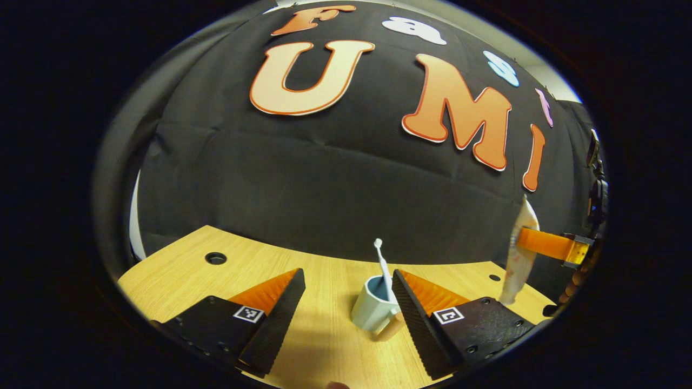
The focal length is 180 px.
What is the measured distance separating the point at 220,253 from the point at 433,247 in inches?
24.12

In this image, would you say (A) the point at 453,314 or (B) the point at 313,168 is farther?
(B) the point at 313,168

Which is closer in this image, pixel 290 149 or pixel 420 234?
pixel 290 149

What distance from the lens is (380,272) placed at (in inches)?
17.60

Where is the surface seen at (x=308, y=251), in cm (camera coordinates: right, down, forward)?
(-10.5, 16.6, 45.8)

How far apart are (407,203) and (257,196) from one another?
1.244 feet

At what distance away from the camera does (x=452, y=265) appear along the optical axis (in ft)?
1.708

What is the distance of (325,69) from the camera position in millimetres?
299

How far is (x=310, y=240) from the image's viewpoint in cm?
44.3

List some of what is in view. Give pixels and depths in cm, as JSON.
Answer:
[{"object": "pale cup", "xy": [372, 310], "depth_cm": 21.7}, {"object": "desk", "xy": [319, 281], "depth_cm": 37.2}]

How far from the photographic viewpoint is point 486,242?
1.590ft

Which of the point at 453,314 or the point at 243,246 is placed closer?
the point at 453,314

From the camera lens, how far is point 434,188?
40.2 centimetres

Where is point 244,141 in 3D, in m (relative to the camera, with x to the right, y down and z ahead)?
(-0.251, -0.161, 0.352)

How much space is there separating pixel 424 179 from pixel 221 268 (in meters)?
0.558

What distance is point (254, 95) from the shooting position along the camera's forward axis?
12.30 inches

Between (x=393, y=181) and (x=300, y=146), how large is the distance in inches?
9.08

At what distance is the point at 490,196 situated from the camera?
413 millimetres
